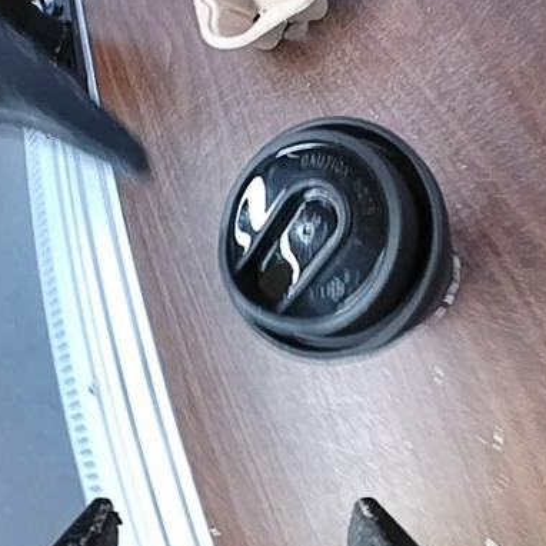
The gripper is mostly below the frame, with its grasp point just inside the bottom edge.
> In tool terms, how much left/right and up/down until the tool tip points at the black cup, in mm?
Approximately 34 mm to the right and 28 mm up.
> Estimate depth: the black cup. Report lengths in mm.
Looks like 151 mm.
